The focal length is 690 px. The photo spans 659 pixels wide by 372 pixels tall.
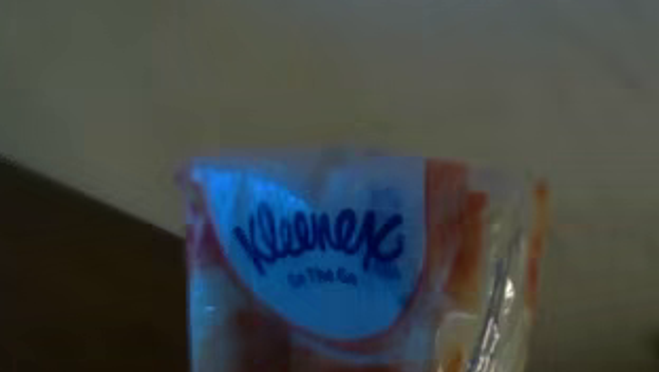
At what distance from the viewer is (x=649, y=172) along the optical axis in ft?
0.82

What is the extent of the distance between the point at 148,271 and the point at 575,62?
0.18 metres

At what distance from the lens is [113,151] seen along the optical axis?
24.4 cm

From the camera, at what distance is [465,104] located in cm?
21.7

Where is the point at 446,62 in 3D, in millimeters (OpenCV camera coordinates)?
(35, -37, 201)

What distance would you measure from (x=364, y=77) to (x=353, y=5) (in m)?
0.03

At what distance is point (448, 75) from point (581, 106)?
4.9cm

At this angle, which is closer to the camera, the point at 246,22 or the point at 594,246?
the point at 246,22

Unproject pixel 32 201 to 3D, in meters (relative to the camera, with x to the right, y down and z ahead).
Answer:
(-0.102, 0.006, 0.252)

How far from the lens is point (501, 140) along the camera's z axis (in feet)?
0.77

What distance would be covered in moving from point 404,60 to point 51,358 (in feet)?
0.50

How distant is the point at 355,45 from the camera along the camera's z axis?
19.6 cm

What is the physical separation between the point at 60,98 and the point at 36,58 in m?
0.02

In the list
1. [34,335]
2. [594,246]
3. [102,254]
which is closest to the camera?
[34,335]

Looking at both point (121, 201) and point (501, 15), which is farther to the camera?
point (121, 201)

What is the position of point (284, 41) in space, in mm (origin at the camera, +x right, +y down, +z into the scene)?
(-12, -40, 196)

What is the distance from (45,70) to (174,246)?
0.355 feet

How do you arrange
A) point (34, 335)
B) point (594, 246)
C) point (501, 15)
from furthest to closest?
point (594, 246) → point (34, 335) → point (501, 15)

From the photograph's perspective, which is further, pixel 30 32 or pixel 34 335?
pixel 34 335

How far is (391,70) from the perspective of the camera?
205 millimetres

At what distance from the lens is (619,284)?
0.34 m

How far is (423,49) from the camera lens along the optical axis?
0.646 ft

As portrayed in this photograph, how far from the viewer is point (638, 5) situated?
0.18m
